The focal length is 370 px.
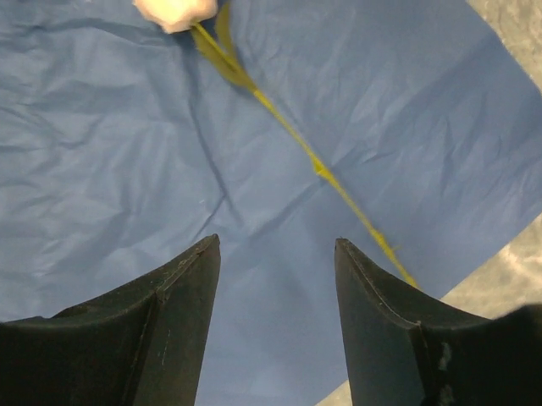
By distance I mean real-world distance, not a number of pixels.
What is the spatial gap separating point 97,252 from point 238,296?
0.305ft

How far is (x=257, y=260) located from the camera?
0.760 ft

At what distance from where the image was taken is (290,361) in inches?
9.54

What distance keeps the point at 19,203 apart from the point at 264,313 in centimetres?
16.8

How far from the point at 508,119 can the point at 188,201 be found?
0.20 m

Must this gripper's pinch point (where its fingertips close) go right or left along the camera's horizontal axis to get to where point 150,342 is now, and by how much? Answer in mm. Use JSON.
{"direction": "left", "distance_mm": 27}

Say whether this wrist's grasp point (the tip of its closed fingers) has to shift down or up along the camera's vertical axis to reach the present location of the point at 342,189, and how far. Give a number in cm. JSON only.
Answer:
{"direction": "up", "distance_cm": 2.6}

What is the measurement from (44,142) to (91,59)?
0.192 ft

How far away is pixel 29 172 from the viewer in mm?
231

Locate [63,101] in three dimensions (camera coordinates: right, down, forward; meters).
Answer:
(-0.122, -0.060, 0.221)

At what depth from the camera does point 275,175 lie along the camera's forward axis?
0.22m

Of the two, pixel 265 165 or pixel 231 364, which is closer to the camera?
pixel 265 165

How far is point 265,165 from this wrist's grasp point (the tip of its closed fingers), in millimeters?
81

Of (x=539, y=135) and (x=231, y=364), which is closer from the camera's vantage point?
(x=539, y=135)

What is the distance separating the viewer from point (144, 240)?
234mm

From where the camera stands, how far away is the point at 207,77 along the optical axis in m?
0.21

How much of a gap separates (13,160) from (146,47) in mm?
109

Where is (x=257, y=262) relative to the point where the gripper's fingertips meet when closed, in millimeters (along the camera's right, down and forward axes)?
(-10, 19, 82)

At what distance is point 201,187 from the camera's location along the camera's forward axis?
0.23m

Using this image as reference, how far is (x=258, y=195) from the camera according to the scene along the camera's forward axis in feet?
0.73

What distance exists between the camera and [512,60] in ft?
0.65

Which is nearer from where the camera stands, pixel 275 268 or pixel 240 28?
pixel 240 28

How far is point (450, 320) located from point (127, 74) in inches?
8.32

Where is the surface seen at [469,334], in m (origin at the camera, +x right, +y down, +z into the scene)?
(0.022, 0.015, 0.040)

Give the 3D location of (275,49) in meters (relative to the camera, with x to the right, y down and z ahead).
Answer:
(0.003, -0.087, 0.207)
